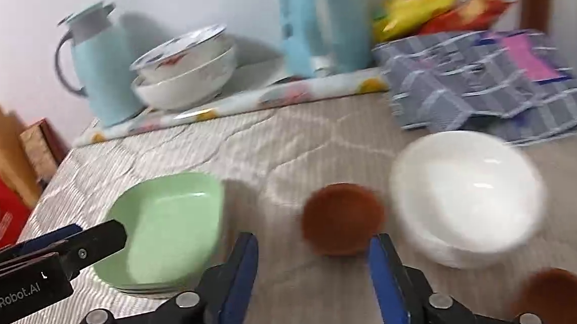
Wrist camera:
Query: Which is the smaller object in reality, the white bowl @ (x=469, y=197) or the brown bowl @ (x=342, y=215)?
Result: The brown bowl.
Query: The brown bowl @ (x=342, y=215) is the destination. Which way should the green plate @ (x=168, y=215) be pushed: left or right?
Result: Right.
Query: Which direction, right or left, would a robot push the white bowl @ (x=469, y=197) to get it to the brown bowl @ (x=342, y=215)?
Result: Left.
